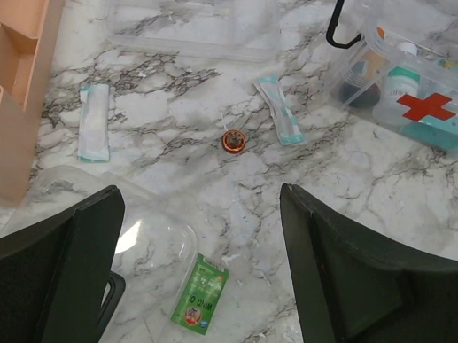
Across, is the green packet at (193, 312) bigger than 0.02 meters? (yes/no)
=> yes
How far away does the white bottle at (402, 81) sit from the point where this was shot? Answer in a sentence.
=> I'd estimate 0.351 meters.
If you measured the green packet at (193, 312) with a tape, what would you get along its longest side? Tell me briefly.
=> About 0.060 meters, I think.
In this picture, how far from the camera is the green packet at (193, 312)? Tell me briefly.
=> Roughly 0.307 meters.
